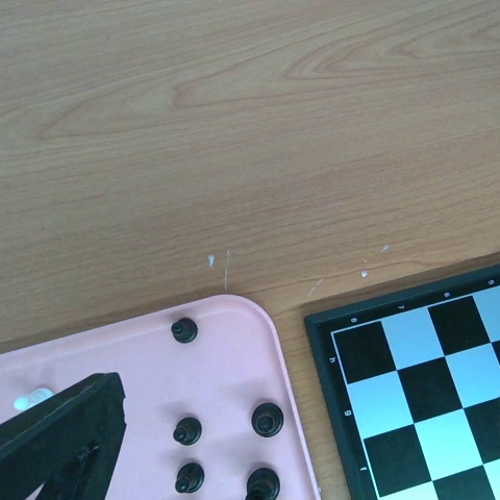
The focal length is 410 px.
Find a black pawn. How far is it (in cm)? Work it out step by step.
Location: (264, 484)
Edges: (247, 483), (279, 483)
Size in the image = 279 - 247 = 32 px
Physical size ≈ 1.9 cm
Distance = focal length × physical size / size in the image = 410 × 1.9 / 32 = 24.3 cm
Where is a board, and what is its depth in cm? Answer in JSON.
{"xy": [414, 364], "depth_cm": 24.9}
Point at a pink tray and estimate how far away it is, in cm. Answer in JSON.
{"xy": [213, 379], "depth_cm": 25.6}
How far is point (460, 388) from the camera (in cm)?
24.6
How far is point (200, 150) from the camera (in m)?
0.31
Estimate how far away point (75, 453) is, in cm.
7.7
